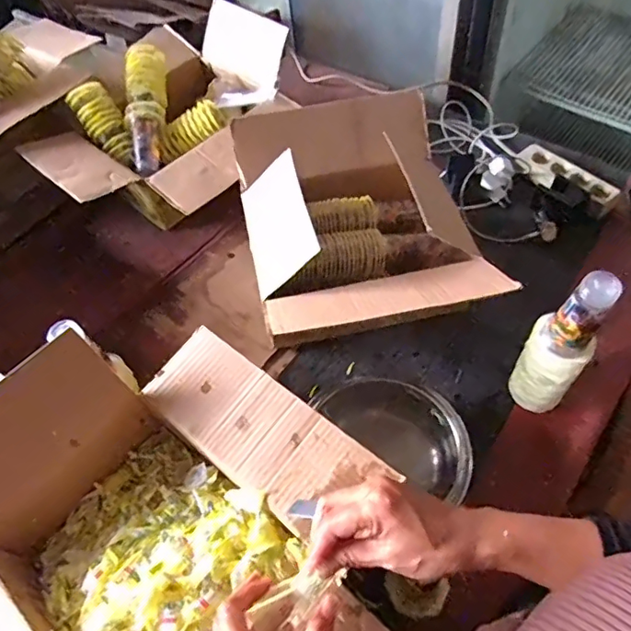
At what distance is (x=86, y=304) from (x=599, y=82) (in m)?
1.199

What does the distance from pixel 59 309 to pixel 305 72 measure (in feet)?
2.690

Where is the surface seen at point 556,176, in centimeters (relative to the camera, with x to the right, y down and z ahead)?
(44.6, -25.8, 98.4)

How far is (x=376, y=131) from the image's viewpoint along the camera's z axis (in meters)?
0.886

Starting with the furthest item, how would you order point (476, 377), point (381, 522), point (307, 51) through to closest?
point (307, 51) > point (476, 377) > point (381, 522)

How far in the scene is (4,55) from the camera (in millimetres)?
1005

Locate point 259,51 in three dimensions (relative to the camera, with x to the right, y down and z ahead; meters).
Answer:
(-0.108, -0.513, 1.034)

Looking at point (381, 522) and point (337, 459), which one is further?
point (337, 459)

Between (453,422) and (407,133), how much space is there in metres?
0.481

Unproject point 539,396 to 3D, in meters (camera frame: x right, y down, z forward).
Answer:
(0.313, 0.114, 0.741)

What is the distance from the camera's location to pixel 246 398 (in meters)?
0.653

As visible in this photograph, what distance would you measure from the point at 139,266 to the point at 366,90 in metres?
0.674

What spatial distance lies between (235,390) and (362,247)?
0.299 meters

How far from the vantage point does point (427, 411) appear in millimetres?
740

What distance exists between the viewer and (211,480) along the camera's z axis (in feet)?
2.131

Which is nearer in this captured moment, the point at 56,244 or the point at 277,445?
the point at 277,445

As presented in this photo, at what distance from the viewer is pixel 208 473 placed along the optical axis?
2.151 ft

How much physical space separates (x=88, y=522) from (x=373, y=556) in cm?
45.3

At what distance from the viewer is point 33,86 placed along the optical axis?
1061 mm

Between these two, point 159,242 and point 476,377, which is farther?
point 159,242

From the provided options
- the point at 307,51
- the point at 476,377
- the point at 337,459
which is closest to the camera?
the point at 337,459

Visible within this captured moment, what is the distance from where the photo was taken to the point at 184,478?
2.210 feet

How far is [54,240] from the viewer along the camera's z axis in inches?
39.60
